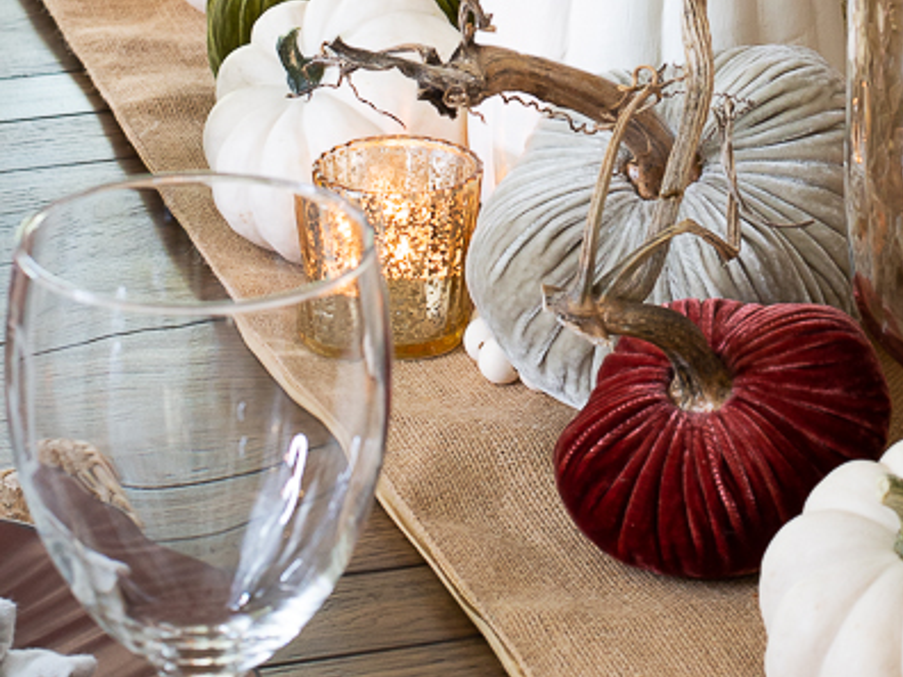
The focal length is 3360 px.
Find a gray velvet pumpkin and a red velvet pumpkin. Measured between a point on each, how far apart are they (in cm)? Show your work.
Gray velvet pumpkin: pixel (692, 267), depth: about 111.9 cm
Red velvet pumpkin: pixel (719, 431), depth: about 106.0 cm
Gap across the image: about 4.5 cm
Depth gap = 111.9 - 106.0 = 5.9 cm
Distance = sqrt(gap across the image^2 + depth gap^2) = sqrt(4.5^2 + 5.9^2) = 7.4 cm
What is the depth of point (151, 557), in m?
0.906
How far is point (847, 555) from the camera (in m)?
0.988
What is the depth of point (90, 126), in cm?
138.2
